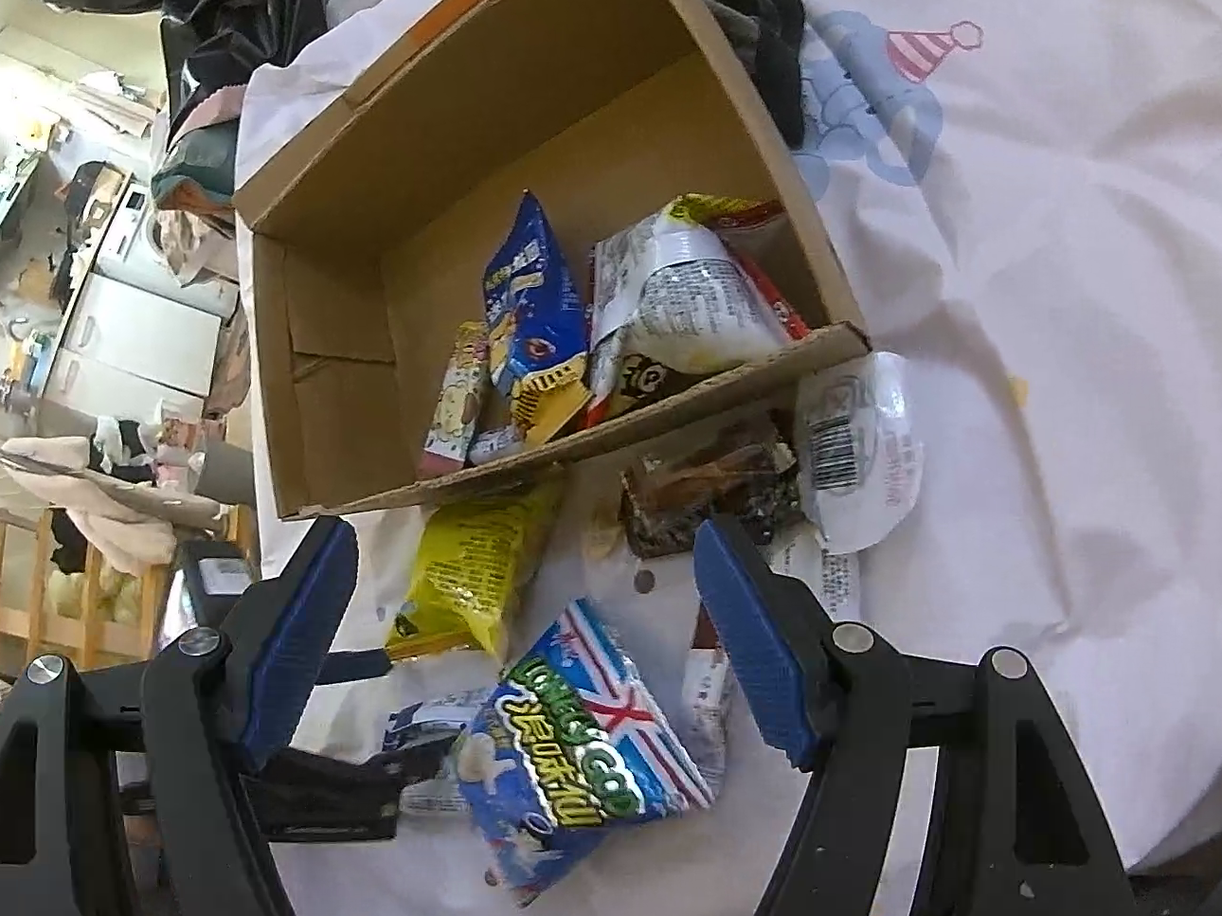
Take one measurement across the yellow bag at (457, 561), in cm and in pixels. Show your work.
Actual size ≈ 5.0 cm
Endpoints: (418, 548), (525, 584)
Size in the image = √((525 − 418)² + (584 − 548)²) = 113 px
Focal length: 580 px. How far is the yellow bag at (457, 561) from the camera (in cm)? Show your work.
Depth = focal length × actual size ÷ size in the image = 580 × 5.0 ÷ 113 = 25.7 cm
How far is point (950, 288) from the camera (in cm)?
16.9
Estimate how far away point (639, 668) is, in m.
0.218
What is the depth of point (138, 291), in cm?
237.6
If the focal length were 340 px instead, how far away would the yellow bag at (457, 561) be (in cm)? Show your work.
Depth = focal length × actual size ÷ size in the image = 340 × 5.0 ÷ 113 = 15.0 cm
